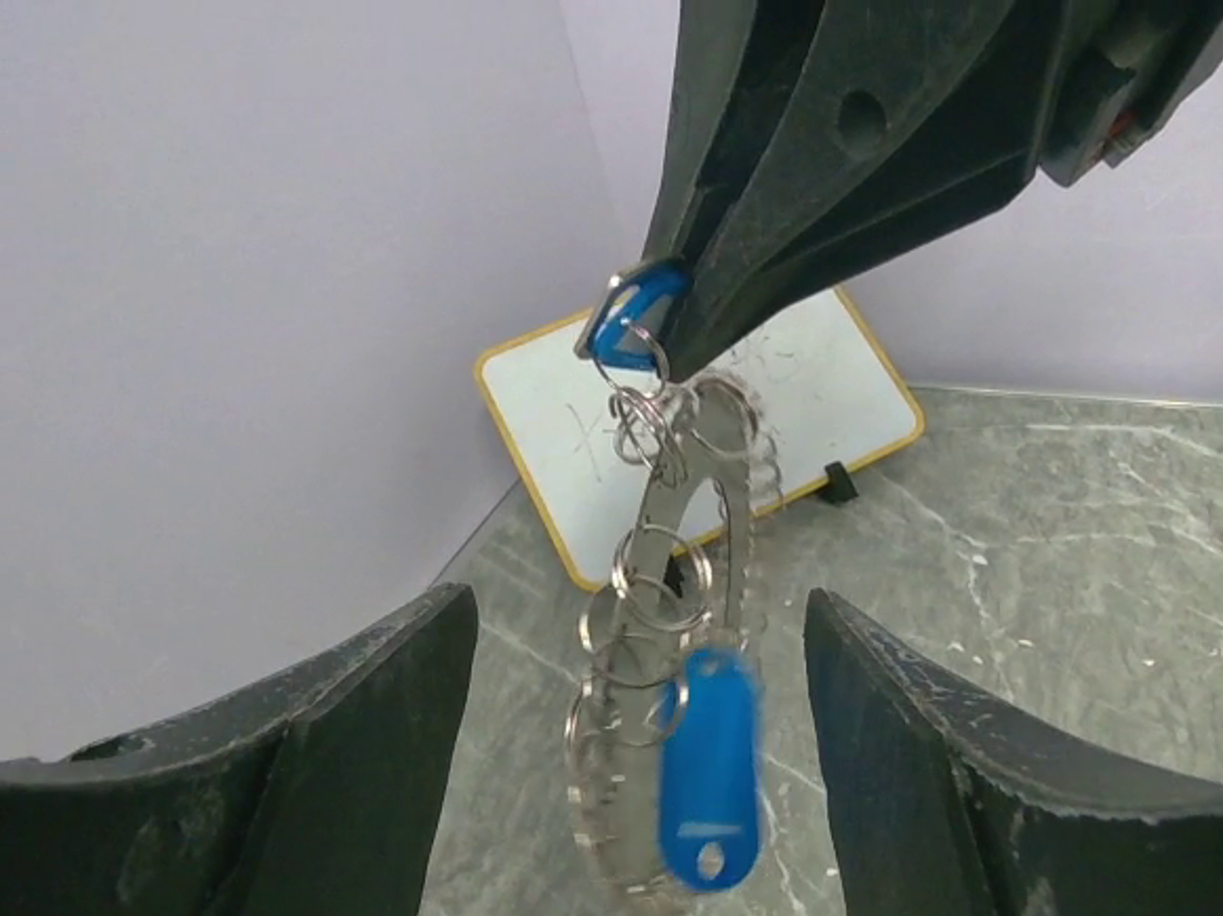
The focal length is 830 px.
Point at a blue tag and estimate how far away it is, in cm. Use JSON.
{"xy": [708, 763], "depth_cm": 16.8}
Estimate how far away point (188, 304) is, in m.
0.484
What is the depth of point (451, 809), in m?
0.507
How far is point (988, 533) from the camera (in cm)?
57.9
